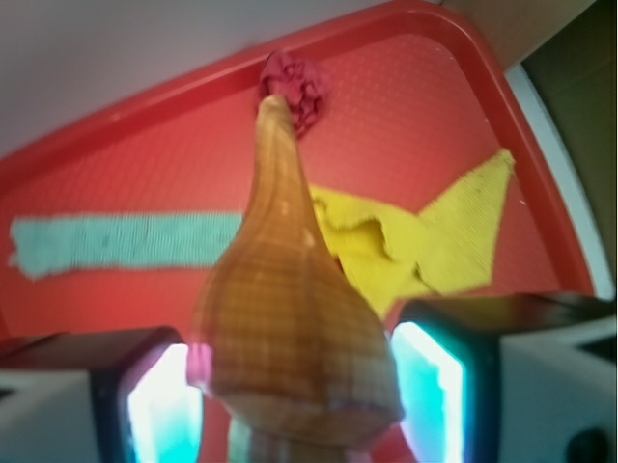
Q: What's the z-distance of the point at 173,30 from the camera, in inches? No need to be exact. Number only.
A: 7
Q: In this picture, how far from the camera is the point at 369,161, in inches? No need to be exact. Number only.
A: 9
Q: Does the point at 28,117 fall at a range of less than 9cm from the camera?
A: no
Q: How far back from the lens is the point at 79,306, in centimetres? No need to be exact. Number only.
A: 20
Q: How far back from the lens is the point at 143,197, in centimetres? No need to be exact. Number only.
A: 21
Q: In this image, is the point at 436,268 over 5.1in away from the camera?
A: yes
